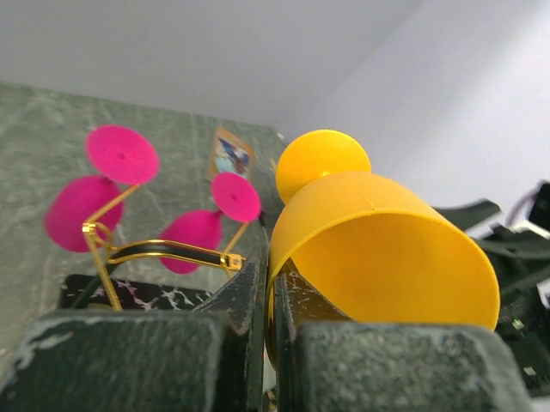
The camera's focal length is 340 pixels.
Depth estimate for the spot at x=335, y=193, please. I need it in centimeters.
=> 12.2 centimetres
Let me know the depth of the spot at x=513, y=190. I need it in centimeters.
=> 73.3 centimetres
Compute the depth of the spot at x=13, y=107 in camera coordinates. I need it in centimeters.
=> 61.8 centimetres
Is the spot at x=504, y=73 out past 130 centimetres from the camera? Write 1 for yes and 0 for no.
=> 0
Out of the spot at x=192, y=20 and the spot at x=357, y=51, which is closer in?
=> The spot at x=192, y=20
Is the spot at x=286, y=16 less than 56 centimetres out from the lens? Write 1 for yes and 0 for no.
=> 0
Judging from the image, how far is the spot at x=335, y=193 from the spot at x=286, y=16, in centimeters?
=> 74.7 centimetres
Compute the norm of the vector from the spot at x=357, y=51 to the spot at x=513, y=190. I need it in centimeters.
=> 53.0 centimetres
